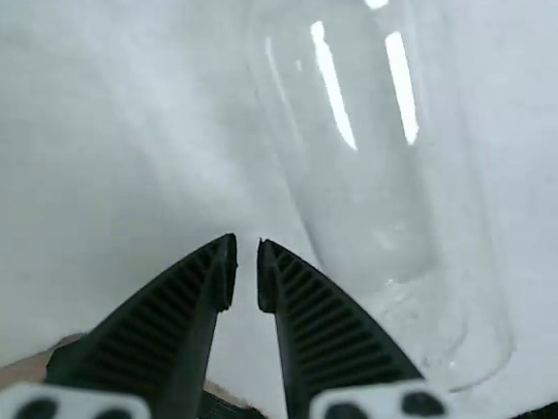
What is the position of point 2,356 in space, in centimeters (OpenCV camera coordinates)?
(-9.1, 4.8, 15.2)

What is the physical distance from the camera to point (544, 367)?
0.559 ft

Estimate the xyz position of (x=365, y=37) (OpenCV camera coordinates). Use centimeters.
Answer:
(2.3, -4.6, 12.6)

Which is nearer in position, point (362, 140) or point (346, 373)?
point (346, 373)

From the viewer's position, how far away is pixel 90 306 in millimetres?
149

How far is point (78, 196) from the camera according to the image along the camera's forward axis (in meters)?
0.14

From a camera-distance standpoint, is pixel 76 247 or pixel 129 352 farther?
pixel 76 247

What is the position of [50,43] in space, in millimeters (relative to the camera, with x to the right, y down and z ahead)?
(-60, -43, 121)

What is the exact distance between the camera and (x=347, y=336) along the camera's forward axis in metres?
0.10

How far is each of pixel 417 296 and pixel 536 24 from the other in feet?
0.29

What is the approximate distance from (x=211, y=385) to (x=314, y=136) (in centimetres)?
9.2

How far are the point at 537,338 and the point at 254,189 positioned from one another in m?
0.11

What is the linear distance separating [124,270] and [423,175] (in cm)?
9.7

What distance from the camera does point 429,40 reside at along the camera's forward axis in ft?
0.42

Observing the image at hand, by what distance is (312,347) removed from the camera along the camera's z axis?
0.309 feet

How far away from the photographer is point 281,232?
5.78 inches

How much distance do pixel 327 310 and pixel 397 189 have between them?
2.16 inches

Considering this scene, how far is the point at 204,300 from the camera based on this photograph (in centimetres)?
11.3

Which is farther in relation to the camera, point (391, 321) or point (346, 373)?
point (391, 321)

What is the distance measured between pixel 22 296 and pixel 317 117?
0.351 feet

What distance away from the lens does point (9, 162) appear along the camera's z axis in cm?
13.2
